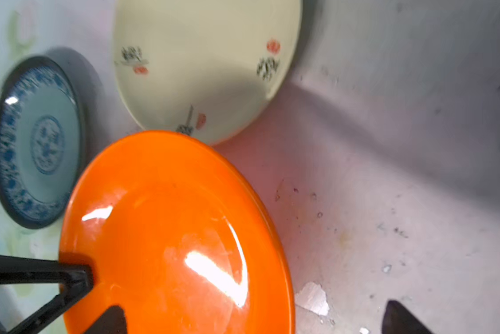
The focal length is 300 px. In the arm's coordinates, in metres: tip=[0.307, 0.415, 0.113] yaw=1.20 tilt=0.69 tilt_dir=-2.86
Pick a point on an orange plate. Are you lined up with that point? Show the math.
Orange plate: at (169, 226)
Where the gripper would land if it went straight down: (318, 246)
Offset right in the picture ≈ -0.076 m
Offset up in the picture ≈ 0.011 m
Picture right, in the arm's axes = (cos(yaw), sin(yaw)) = (cos(1.20), sin(1.20)) = (0.362, 0.932)
Picture up, in the arm's axes = (-sin(yaw), cos(yaw)) = (-0.932, 0.362)
Move = offset right × picture right + offset up × picture up = -0.076 × (0.362, 0.932) + 0.011 × (-0.932, 0.362) = (-0.038, -0.067) m
Goal = tip + move = (0.307, 0.415) + (-0.038, -0.067) = (0.269, 0.348) m
Distance to move = √((-0.038)² + (-0.067)²) = 0.077 m
Lined up (within 0.02 m)? 0.077 ≥ 0.02, so no
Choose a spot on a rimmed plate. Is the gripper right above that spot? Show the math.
Rimmed plate: at (207, 13)
Where the gripper would land if it went straight down: (318, 246)
Offset right in the picture ≈ -0.076 m
Offset up in the picture ≈ 0.146 m
Picture right, in the arm's axes = (cos(yaw), sin(yaw)) = (cos(1.20), sin(1.20)) = (0.362, 0.932)
Picture up, in the arm's axes = (-sin(yaw), cos(yaw)) = (-0.932, 0.362)
Move = offset right × picture right + offset up × picture up = -0.076 × (0.362, 0.932) + 0.146 × (-0.932, 0.362) = (-0.164, -0.018) m
Goal = tip + move = (0.307, 0.415) + (-0.164, -0.018) = (0.143, 0.397) m
Distance to move = √((-0.164)² + (-0.018)²) = 0.165 m
Lined up (within 0.02 m)? 0.165 ≥ 0.02, so no
